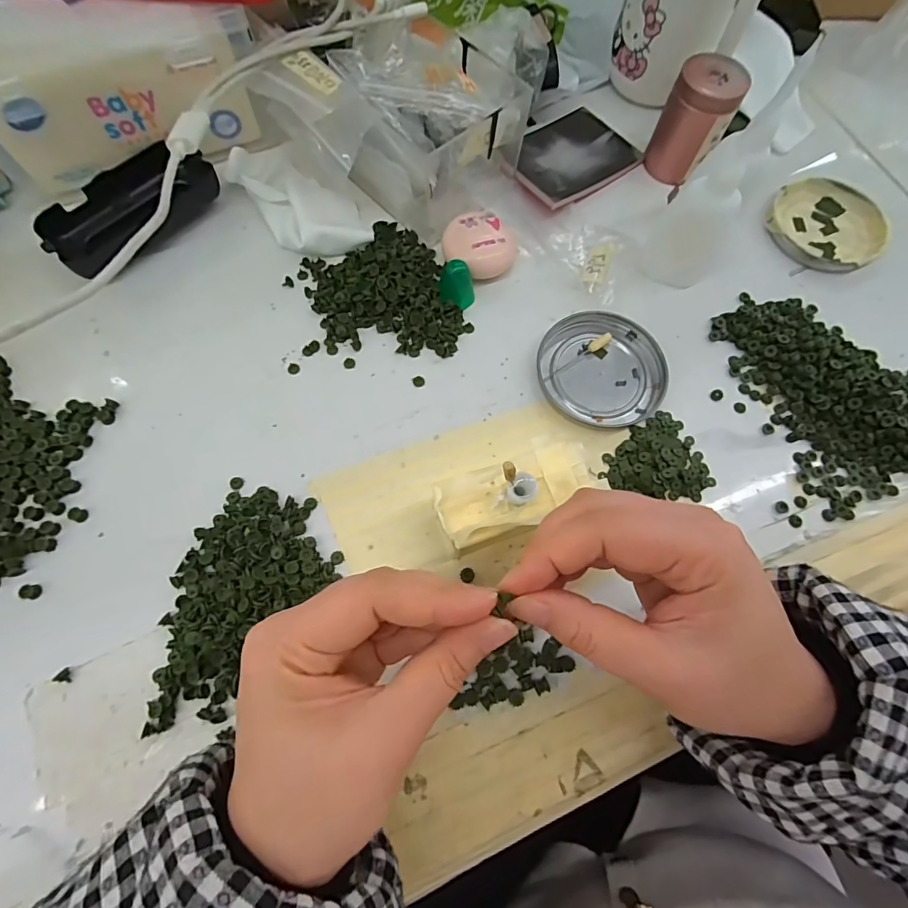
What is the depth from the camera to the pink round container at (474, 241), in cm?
31.5
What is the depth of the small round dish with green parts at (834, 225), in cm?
34.7
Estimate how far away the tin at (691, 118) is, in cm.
33.6
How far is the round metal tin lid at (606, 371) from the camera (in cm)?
29.8
